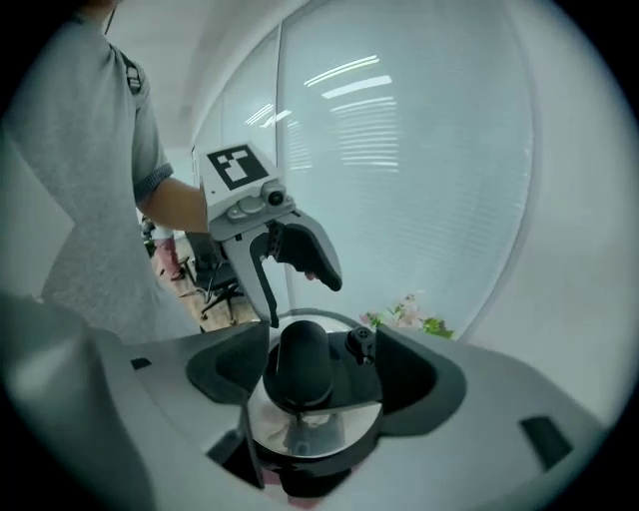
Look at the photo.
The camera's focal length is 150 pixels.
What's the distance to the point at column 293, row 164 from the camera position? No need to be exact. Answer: 73 cm
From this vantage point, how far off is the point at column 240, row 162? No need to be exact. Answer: 14 cm
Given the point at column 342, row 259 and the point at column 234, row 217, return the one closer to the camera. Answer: the point at column 234, row 217
